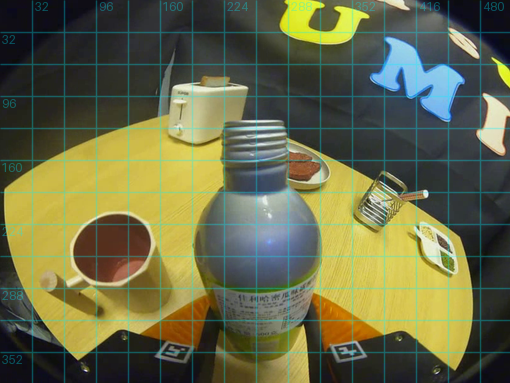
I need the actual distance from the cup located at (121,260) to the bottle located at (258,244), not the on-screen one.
About 20.3 cm, straight-line.

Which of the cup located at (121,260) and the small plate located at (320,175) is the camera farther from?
The small plate.

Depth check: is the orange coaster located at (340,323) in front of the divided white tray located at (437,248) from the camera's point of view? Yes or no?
yes

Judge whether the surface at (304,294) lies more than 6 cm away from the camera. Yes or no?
yes

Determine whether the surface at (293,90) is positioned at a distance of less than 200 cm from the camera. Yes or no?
yes

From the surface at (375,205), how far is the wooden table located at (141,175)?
Roughly 46.8 cm.

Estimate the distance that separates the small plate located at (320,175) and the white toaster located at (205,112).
Close to 30.5 cm.

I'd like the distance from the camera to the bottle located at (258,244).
I'd estimate 7.1 cm.

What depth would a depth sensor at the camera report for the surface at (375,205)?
It's roughly 35.6 cm from the lens.

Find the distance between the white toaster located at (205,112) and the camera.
That's 42.8 cm.

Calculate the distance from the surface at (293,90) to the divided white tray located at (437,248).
That's roughly 68.7 cm.

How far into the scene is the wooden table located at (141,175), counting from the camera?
37.3 cm.

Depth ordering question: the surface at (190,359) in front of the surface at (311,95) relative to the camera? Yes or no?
yes

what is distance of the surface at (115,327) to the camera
Looks like 14.4 cm.

